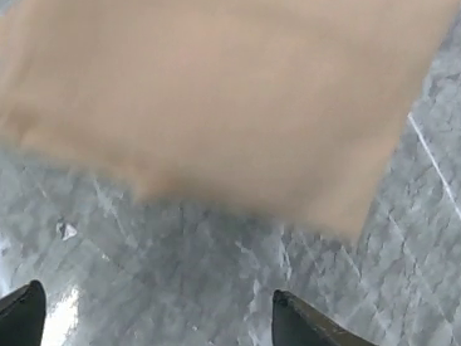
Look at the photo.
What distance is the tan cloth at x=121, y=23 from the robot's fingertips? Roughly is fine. 7 in from the fingertips.
